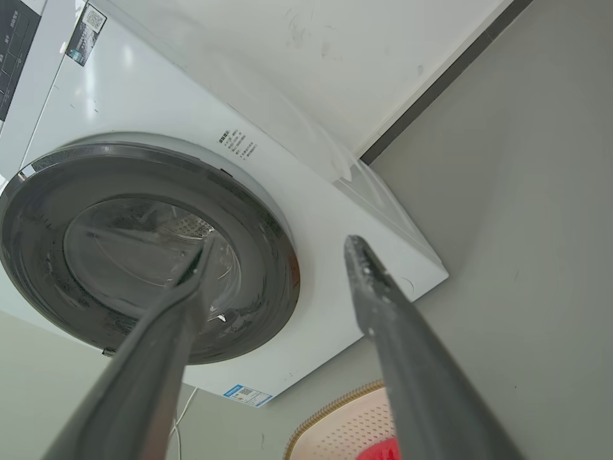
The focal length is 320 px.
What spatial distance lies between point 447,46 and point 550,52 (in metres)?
0.274

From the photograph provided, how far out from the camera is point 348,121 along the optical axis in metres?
1.045

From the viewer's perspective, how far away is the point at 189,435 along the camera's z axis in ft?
3.722

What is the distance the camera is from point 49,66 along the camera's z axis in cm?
35.2

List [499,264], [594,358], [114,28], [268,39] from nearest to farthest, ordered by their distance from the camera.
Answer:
[114,28] → [594,358] → [499,264] → [268,39]

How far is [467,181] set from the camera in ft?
2.517

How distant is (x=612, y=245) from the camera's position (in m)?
0.483

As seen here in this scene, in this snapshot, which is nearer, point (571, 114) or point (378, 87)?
point (571, 114)

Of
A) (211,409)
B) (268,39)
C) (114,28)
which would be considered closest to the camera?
(114,28)

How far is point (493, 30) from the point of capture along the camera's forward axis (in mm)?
938

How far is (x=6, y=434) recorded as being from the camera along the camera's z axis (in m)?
1.191

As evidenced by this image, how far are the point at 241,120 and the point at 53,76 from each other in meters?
0.242

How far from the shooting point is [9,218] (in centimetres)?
41.5

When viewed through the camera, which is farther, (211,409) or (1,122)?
(211,409)

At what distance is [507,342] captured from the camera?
0.525 metres

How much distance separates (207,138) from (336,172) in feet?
0.727

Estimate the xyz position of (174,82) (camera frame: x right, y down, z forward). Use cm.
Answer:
(-16.6, -18.6, 37.7)

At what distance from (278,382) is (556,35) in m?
1.087

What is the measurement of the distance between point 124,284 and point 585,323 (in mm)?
765

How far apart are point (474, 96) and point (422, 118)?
17.4 cm

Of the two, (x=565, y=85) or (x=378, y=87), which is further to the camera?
(x=378, y=87)

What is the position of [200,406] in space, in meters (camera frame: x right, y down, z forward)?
(-0.412, 0.687, 1.190)

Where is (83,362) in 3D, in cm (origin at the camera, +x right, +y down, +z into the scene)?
(-82.4, 49.2, 107.9)
